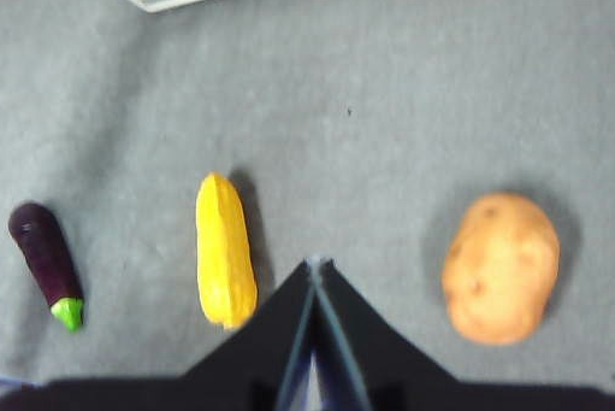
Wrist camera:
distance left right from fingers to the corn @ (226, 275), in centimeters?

left: 7.4

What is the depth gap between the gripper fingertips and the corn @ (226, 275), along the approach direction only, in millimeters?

256

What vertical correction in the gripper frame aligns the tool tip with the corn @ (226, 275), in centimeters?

down: 16.3

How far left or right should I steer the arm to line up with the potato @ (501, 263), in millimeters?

right: 105

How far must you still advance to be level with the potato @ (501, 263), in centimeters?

15.8

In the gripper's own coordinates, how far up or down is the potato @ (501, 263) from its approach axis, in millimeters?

down: 93

